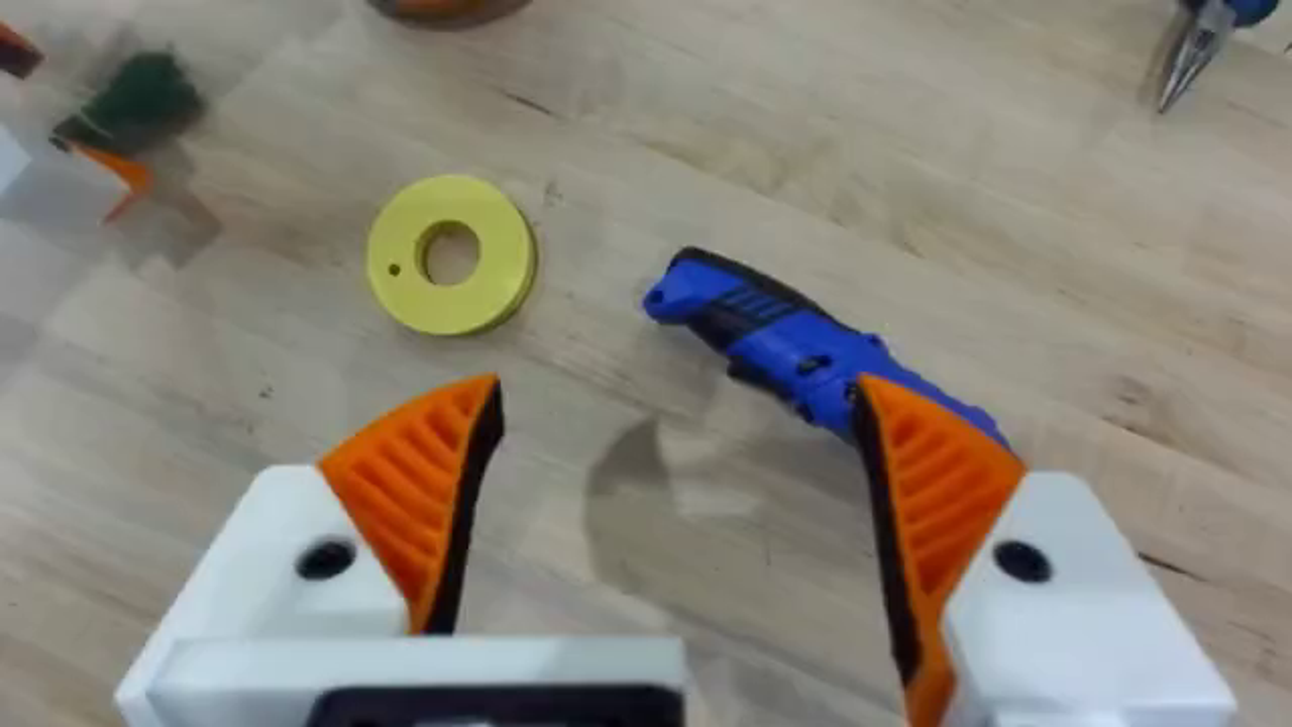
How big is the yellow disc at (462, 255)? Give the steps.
Physical span ≈ 9.1 cm
Edges: (368, 255), (533, 255)
Apparent span = 533 - 368 = 165 px
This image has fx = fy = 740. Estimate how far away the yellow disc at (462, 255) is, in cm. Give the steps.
Depth = focal length * physical span / apparent span = 740 * 9.1 / 165 = 40.8 cm
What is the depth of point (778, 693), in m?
0.379
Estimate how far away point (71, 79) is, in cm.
43.9
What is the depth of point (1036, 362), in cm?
39.5
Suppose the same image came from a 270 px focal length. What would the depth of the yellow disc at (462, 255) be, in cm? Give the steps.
Depth = focal length * physical span / apparent span = 270 * 9.1 / 165 = 14.9 cm
